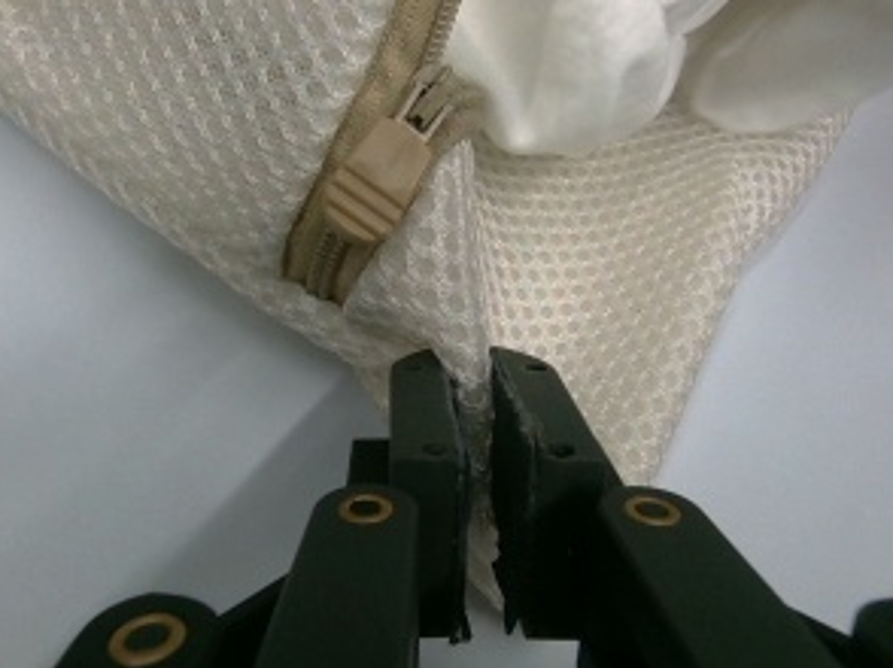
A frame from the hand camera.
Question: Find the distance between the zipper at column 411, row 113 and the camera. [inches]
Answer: 3 inches

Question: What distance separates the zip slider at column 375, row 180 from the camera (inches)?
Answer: 3 inches

